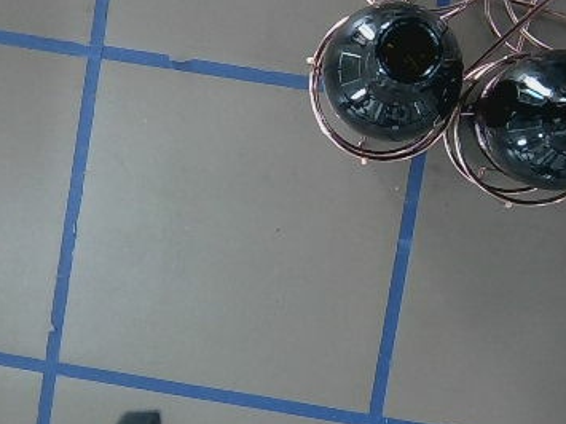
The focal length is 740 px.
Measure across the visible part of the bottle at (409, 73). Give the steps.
True span ≈ 7.1 cm
Opposite edges: (322, 56), (460, 84)
Apparent span = sqrt((460 - 322)^2 + (84 - 56)^2) = 141 px
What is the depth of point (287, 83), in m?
0.531
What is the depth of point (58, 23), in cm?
53.6
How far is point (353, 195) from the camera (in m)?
0.533
